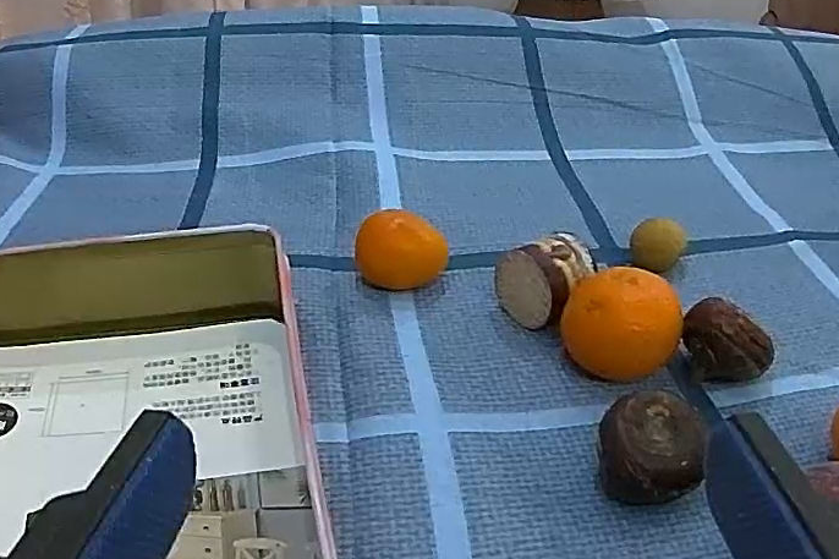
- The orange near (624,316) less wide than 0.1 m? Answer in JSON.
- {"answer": true}
